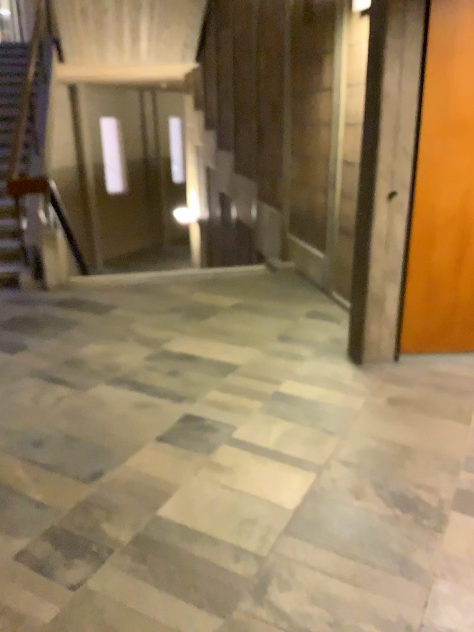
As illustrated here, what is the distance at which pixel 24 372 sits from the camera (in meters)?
3.12

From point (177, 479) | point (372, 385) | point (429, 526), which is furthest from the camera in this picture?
point (372, 385)

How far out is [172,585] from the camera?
1.67 meters

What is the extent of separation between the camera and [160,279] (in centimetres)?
495

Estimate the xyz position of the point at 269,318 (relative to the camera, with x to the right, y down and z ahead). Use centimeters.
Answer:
(24, 7, 390)

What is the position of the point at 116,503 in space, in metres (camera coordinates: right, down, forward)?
(-0.45, 0.73, 2.03)

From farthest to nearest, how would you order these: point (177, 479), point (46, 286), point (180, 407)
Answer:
point (46, 286)
point (180, 407)
point (177, 479)

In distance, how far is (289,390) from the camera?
288 centimetres

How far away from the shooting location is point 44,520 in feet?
6.34

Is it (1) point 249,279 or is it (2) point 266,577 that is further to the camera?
(1) point 249,279

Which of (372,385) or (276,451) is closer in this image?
(276,451)

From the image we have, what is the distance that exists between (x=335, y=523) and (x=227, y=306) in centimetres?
243

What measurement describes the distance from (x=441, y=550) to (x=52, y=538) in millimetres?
1329

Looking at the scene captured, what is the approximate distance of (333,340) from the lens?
11.5 ft

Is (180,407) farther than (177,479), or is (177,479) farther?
(180,407)

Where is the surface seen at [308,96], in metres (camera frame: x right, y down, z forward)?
(0.59, -1.72, 4.34)

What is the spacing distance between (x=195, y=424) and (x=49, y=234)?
2.71m

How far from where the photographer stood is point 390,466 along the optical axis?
2.24 m

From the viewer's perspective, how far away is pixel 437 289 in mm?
3045

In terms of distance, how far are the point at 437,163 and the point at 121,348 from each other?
2.16m

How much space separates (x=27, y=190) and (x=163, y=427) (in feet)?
9.55

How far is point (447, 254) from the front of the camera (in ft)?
9.74

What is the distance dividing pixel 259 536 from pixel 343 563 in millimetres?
298
